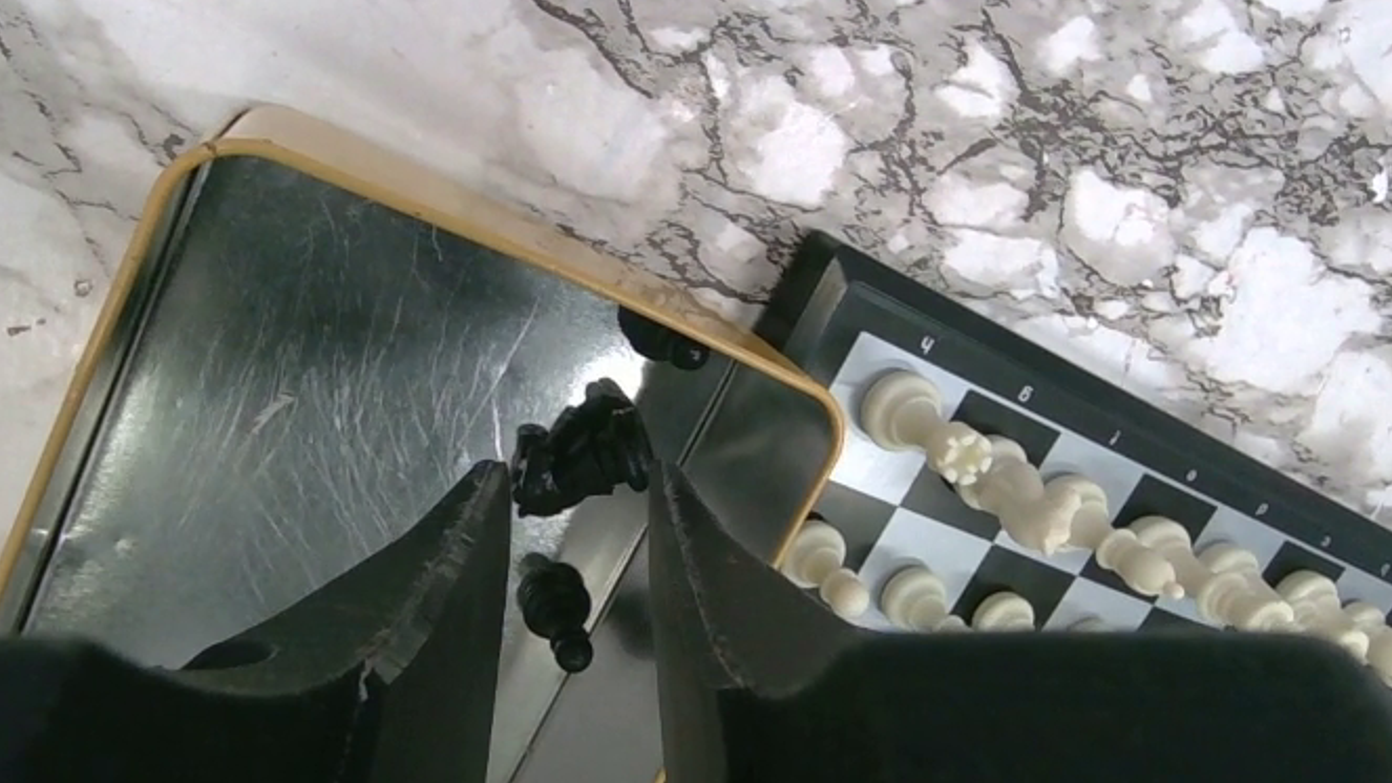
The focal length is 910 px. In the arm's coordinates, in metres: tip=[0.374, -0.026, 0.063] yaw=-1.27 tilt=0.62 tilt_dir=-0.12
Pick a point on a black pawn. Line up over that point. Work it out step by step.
Black pawn: pixel (555, 601)
Spot straight below the gripper: (524, 392)
Error right in the image ≈ 0.005 m
Error up in the image ≈ -0.048 m
Image right, in the arm's axes = (cos(yaw), sin(yaw)) = (cos(-1.27), sin(-1.27)) = (0.296, -0.955)
Image up, in the arm's axes = (-sin(yaw), cos(yaw)) = (0.955, 0.296)
Move = error right × image right + error up × image up = 0.005 × (0.296, -0.955) + (-0.048) × (0.955, 0.296) = (-0.044, -0.019) m
Goal = tip + move = (0.374, -0.026) + (-0.044, -0.019) = (0.330, -0.045) m
Length of the move = √((-0.044)² + (-0.019)²) = 0.048 m
Already lined up (within 0.02 m)? 0.048 ≥ 0.02, so no
